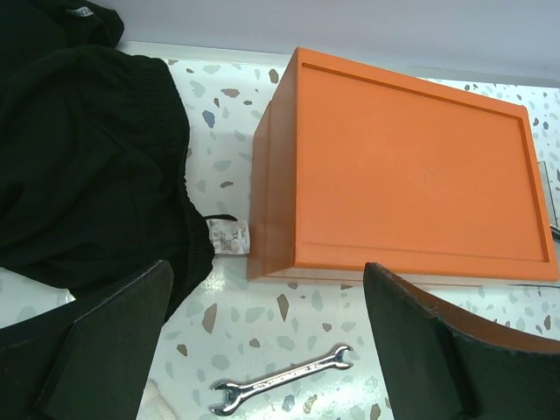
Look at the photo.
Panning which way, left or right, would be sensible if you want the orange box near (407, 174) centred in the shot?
right
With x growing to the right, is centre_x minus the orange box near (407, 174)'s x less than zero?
yes
